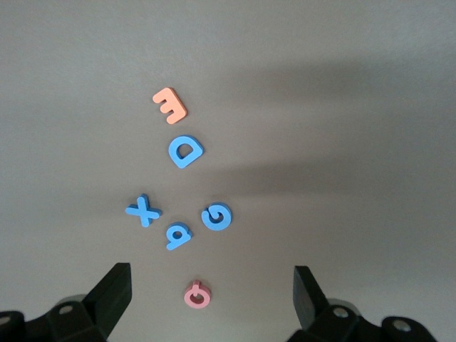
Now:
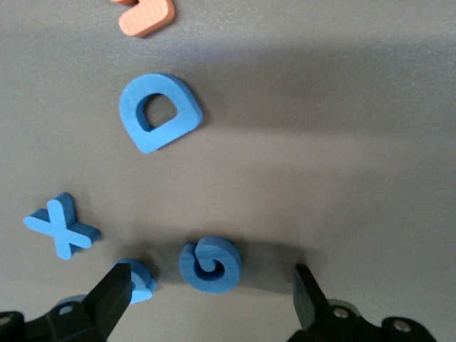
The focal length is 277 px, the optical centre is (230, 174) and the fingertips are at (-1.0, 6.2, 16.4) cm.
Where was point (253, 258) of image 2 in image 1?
[236, 208]
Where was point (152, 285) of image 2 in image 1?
[189, 232]
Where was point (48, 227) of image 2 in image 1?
[137, 211]
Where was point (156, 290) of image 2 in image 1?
[192, 234]
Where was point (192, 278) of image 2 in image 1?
[209, 224]
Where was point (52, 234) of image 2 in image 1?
[139, 214]
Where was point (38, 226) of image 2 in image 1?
[132, 212]
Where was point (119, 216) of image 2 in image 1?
[170, 200]
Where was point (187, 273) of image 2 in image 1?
[206, 222]
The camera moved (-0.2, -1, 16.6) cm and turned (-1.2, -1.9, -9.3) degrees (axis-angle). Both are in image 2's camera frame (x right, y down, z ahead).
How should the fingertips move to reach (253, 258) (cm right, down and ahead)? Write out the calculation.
In image 1: (236, 208)
Lens distortion: small
Without the rotation = (236, 208) rotated by (1.2, 1.9, 9.3) degrees = (240, 203)
Shift in y = 203 - 258 = -55 px
Pixels from centre = 203 - 174 = 29 px
Depth = (focal length · move down - pixels from centre · move ahead) / shift = (277 · (-1) - 29 · 16.6) / (-55) = (-277 - 481.4) / (-55) = -758.4 / (-55) = 13.8 cm
Right of the camera = (x - centre x) · depth / focal length = (253 - 230) · 13.8 / 277 = 1.1 cm
Down from the camera = (y - centre y) · depth / focal length = (258 - 174) · 13.8 / 277 = 4.2 cm
From the fingertips = (right, down, depth) - fingertips = (1.1, 4.2, 13.8) - (-1.0, 6.2, 16.4) = (2.1, -2.0, -2.6) cm
Would closing now pinch that exact spot? no
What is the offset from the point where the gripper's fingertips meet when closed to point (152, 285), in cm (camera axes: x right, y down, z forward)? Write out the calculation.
In image 1: (189, 232)
Lens distortion: small
Without the rotation = (189, 232) rotated by (1.2, 1.9, 9.3) degrees = (190, 219)
Shift in y = 219 - 285 = -66 px
Pixels from centre = 219 - 174 = 45 px
Depth = (focal length · move down - pixels from centre · move ahead) / shift = (277 · (-1) - 45 · 16.6) / (-66) = (-277 - 747) / (-66) = -1024 / (-66) = 15.5 cm
Right of the camera = (x - centre x) · depth / focal length = (152 - 230) · 15.5 / 277 = -4.4 cm
Down from the camera = (y - centre y) · depth / focal length = (285 - 174) · 15.5 / 277 = 6.2 cm
From the fingertips = (right, down, depth) - fingertips = (-4.4, 6.2, 15.5) - (-1.0, 6.2, 16.4) = (-3.4, 0.0, -0.9) cm
Would closing now pinch that exact spot? maybe
